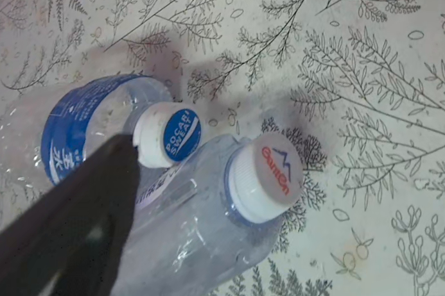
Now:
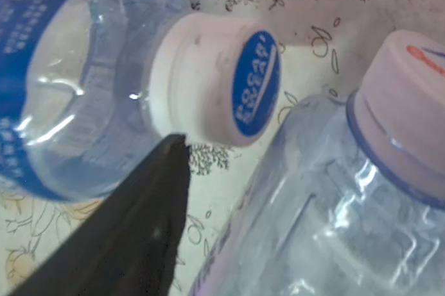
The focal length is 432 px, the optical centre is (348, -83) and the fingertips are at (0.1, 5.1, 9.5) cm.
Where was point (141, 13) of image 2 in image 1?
[139, 103]
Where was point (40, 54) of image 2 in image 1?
[93, 121]
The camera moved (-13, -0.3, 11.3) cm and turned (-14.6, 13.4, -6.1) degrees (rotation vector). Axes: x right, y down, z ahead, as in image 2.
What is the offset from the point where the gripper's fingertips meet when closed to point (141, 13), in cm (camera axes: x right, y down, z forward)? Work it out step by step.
Same point in image 1: (139, 103)
Lens distortion: small
Corrected for the turn = (139, 103) rotated by (14.6, -13.4, 6.1) degrees = (2, -29)
Parallax in x = 2 - 141 = -139 px
Pixels from centre = 2 - 348 = -346 px
Depth = (focal length × move right - pixels from centre × move ahead) / parallax = (432 × (-13) - (-346) × 11.3) / (-139) = (-5616 - (-3909.8)) / (-139) = -1706.2 / (-139) = 12.3 cm
Right of the camera ≈ -5.9 cm
Down from the camera ≈ 2.5 cm
Offset = (right, down, depth) - fingertips = (-5.9, 2.5, 12.3) - (0.1, 5.1, 9.5) = (-6.0, -2.6, 2.8) cm
Between the fingers? no
